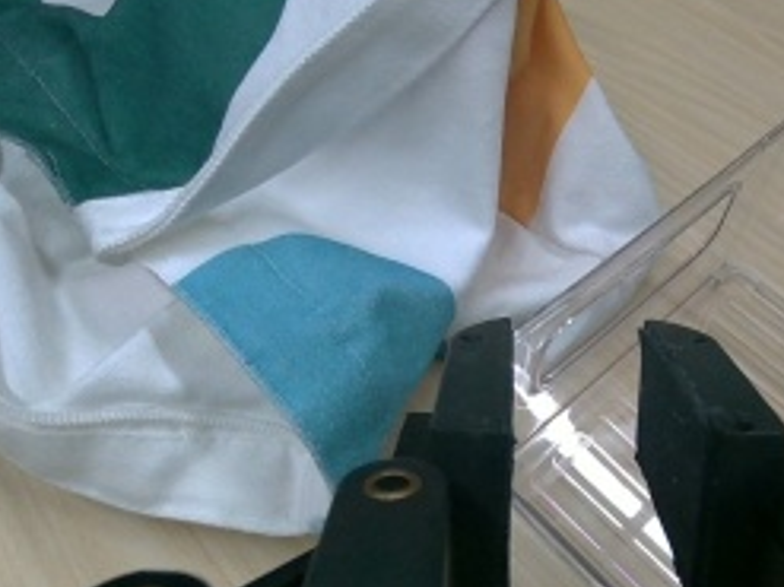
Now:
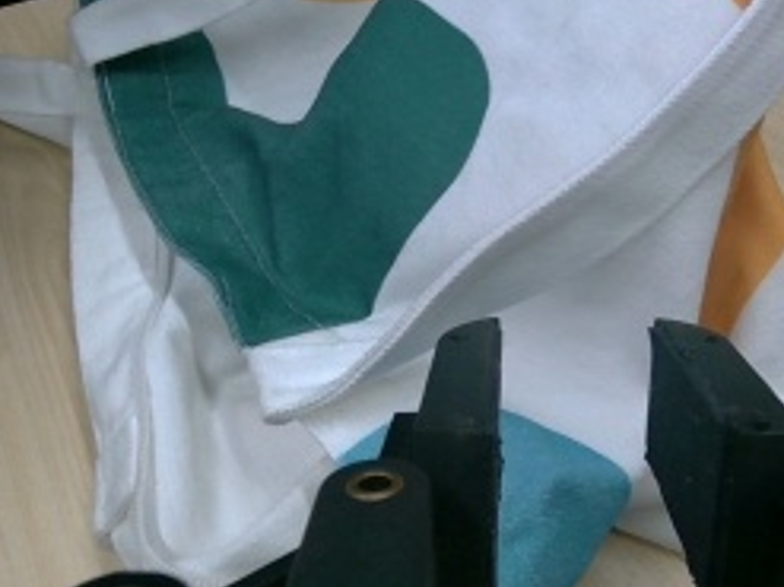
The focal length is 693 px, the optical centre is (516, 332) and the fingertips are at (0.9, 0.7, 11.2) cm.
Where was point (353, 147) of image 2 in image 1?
[170, 19]
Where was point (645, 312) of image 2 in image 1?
[455, 146]
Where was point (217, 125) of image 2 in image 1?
[31, 20]
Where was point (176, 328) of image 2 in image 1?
[7, 210]
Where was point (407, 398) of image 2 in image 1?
[241, 237]
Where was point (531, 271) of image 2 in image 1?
[339, 103]
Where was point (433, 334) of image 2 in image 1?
[255, 173]
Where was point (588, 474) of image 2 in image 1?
[412, 286]
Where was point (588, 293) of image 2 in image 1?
[402, 133]
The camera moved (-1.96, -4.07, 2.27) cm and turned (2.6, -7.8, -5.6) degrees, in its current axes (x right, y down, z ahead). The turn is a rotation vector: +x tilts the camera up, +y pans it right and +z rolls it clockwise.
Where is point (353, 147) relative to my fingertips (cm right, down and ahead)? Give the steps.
Same point in image 1: (170, 19)
Lens distortion: small
Without the rotation = (170, 19) rotated by (-2.6, 7.8, 5.6) degrees = (314, 46)
Shift in y = 46 − 147 = -101 px
Pixels from centre = 46 − 332 = -286 px
Depth = (focal length × move down − pixels from centre × move ahead) / shift = (693 × (-4.07) − (-286) × 2.27) / (-101) = (-2820.51 − (-649.22)) / (-101) = -2171.29 / (-101) = 21.5 cm
Right of the camera = (x − centre x) × depth / focal length = (353 − 516) × 21.5 / 693 = -5.1 cm
Down from the camera = (y − centre y) × depth / focal length = (147 − 332) × 21.5 / 693 = -5.7 cm
From the fingertips = (right, down, depth) − fingertips = (-5.1, -5.7, 21.5) − (0.9, 0.7, 11.2) = (-6.0, -6.4, 10.3) cm
Is that point where the fingertips would close? no
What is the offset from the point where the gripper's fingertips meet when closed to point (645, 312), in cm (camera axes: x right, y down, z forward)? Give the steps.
Same point in image 1: (455, 146)
Lens distortion: small
Without the rotation = (455, 146) rotated by (-2.6, 7.8, 5.6) degrees = (566, 179)
Shift in y = 179 − 312 = -133 px
Pixels from centre = 179 − 332 = -153 px
Depth = (focal length × move down − pixels from centre × move ahead) / shift = (693 × (-4.07) − (-153) × 2.27) / (-133) = (-2820.51 − (-347.31)) / (-133) = -2473.2 / (-133) = 18.6 cm
Right of the camera = (x − centre x) × depth / focal length = (645 − 516) × 18.6 / 693 = 3.5 cm
Down from the camera = (y − centre y) × depth / focal length = (312 − 332) × 18.6 / 693 = -0.5 cm
From the fingertips = (right, down, depth) − fingertips = (3.5, -0.5, 18.6) − (0.9, 0.7, 11.2) = (2.6, -1.2, 7.4) cm
Is that point where the fingertips would close? no
